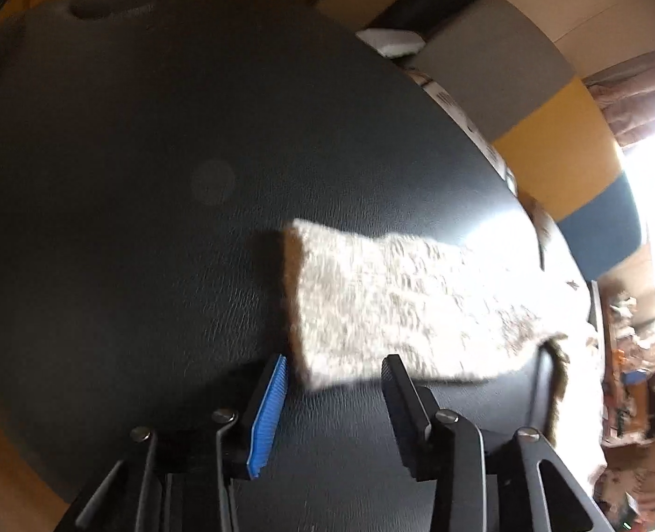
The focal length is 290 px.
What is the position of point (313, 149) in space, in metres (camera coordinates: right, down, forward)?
(-0.009, -0.078, 0.182)

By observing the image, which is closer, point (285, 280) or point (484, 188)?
point (285, 280)

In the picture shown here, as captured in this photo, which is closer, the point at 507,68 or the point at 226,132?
the point at 226,132

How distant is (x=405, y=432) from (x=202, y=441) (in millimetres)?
63

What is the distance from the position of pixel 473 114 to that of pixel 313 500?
0.906 metres

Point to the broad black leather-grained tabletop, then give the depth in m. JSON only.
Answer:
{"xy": [130, 193], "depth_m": 0.116}

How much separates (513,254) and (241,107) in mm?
308

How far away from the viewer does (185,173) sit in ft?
0.440

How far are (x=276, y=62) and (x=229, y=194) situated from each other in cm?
15.5

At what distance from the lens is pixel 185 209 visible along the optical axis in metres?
0.128

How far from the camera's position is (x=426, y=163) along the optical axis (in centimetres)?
24.6

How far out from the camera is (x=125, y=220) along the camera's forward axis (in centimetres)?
11.2

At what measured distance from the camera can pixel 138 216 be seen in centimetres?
11.5

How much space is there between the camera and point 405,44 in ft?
1.624

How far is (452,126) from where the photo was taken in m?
0.321

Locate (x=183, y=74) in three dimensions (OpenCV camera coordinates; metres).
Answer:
(-0.105, -0.141, 0.156)

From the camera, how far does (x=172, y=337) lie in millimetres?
107

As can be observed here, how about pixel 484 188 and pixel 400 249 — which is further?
pixel 484 188
